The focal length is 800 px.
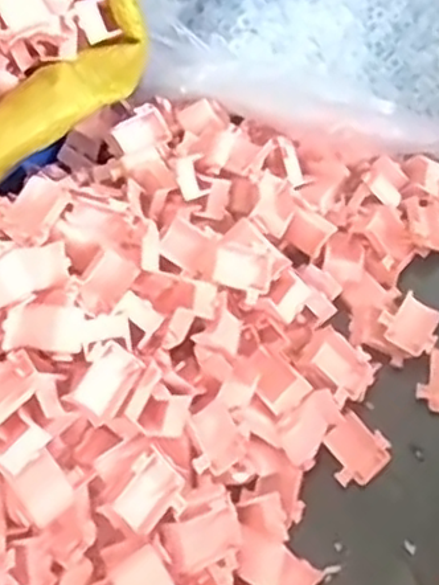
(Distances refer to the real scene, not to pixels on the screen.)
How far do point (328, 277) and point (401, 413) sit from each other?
75 millimetres

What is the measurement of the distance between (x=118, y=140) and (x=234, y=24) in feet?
0.38

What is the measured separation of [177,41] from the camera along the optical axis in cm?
43.6

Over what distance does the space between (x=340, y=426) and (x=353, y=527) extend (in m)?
0.04

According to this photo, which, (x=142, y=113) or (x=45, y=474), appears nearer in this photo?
(x=45, y=474)

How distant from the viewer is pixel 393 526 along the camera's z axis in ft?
1.24

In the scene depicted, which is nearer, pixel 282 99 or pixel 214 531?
pixel 214 531

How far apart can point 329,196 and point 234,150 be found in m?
0.06

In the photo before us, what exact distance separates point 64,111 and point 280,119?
111 mm

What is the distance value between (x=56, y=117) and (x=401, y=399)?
0.21m

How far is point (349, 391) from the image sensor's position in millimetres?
389

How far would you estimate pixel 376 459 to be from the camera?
1.262 ft

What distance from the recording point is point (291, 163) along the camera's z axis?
423mm

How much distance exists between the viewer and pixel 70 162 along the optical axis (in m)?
0.44

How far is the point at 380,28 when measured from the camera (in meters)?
0.47

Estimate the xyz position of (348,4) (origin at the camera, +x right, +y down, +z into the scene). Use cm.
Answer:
(7.9, -17.7, 47.4)

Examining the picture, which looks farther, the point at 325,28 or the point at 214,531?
the point at 325,28

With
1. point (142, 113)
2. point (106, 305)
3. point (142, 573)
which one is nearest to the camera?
point (142, 573)

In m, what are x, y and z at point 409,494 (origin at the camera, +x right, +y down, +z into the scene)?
(0.089, 0.094, 0.383)

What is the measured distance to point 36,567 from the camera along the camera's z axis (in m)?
0.36

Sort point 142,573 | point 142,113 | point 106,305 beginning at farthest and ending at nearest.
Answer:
point 142,113
point 106,305
point 142,573

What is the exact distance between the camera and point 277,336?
0.40m

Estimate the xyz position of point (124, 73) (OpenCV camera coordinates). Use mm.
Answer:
(-47, -108, 393)
